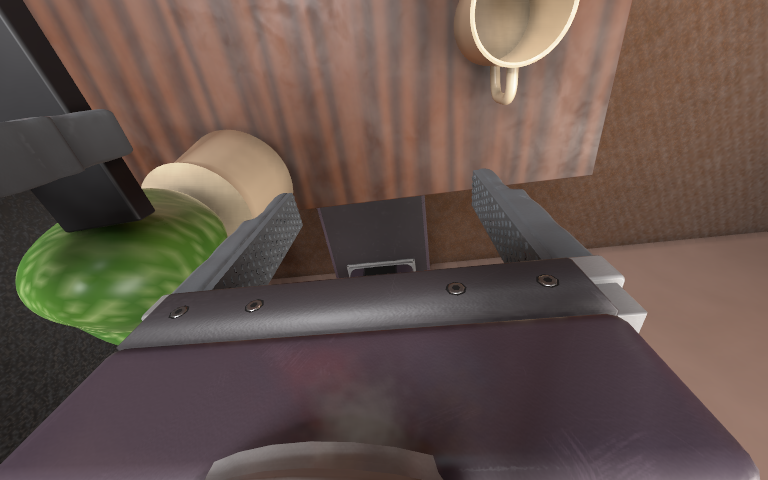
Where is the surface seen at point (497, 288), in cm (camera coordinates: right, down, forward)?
(2.6, 1.1, 6.7)

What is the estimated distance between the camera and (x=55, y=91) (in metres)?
0.146

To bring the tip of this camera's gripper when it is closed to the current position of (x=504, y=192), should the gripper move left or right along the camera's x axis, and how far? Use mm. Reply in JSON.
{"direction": "right", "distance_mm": 57}

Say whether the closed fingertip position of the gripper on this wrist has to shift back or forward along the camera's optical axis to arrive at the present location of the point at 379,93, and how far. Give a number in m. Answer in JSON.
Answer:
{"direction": "forward", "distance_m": 0.184}

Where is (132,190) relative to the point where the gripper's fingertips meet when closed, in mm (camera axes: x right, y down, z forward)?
(-153, -5, -6)

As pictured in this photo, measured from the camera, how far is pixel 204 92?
0.373 m

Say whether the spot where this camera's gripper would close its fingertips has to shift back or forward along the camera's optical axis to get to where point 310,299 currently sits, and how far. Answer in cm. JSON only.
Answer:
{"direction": "back", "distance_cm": 11.1}

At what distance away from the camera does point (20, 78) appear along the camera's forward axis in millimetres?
142

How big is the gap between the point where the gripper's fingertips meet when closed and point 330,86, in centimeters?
25.5

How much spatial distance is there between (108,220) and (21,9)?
106 mm

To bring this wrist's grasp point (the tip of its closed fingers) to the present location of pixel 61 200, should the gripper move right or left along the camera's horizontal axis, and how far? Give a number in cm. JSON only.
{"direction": "left", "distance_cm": 19.3}

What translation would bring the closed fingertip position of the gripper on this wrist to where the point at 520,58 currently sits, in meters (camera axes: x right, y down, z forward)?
(0.136, -0.154, 0.103)

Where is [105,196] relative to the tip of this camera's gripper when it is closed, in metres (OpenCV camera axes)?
(-0.165, 0.000, -0.011)

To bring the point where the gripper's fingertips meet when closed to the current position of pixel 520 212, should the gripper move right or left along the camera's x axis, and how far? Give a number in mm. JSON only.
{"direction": "right", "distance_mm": 56}

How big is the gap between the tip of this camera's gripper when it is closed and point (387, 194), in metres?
0.257

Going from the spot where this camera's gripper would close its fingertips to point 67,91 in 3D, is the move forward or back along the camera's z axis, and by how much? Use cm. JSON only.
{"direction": "back", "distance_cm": 3.3}

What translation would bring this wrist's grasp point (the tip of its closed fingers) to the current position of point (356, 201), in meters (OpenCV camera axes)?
(-0.041, -0.033, 0.260)

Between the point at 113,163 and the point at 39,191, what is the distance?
0.050m

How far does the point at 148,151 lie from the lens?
1.358 feet
